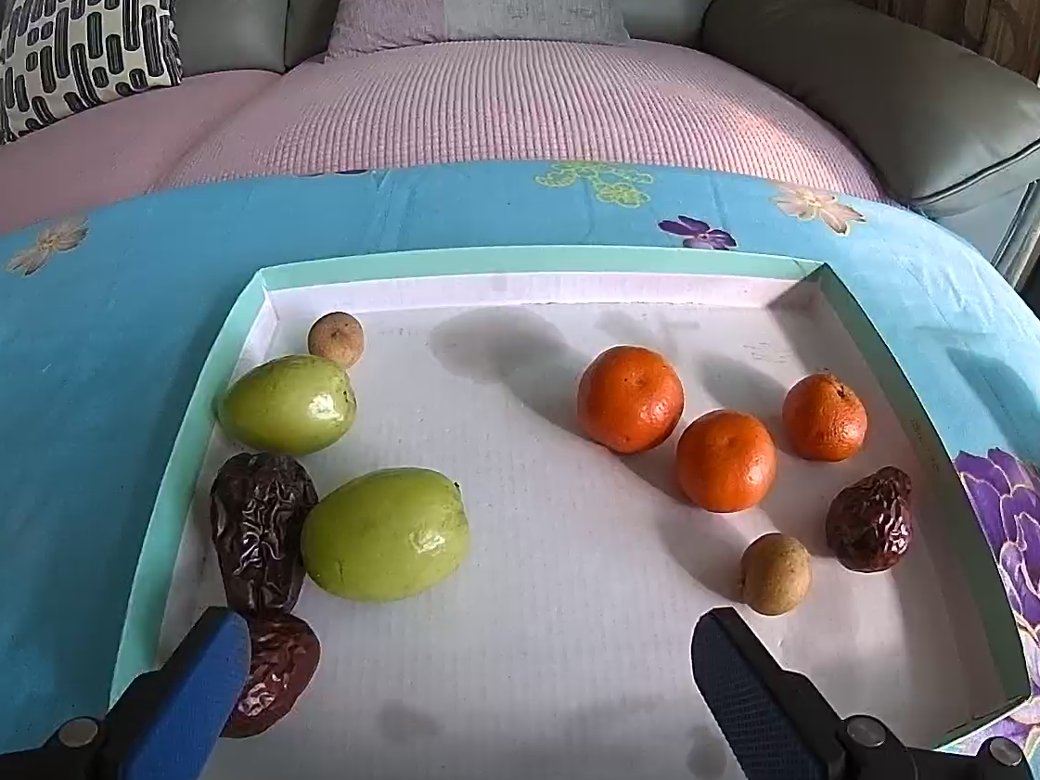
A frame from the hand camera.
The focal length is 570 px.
depth of the tray
No need to be exact. Answer: Maybe 16 cm.
Do you think the green fruit at <384, 535> or the smaller orange at <822, 409> is closer to the camera? Answer: The closer one is the green fruit.
Before I do anything, I need to know how wide the green fruit at <384, 535> is. No need to be exact. Answer: Roughly 5 cm.
Straight-line distance, the green fruit at <384, 535> to the tray at <518, 702>? No need to be exact. Answer: Looks like 6 cm.
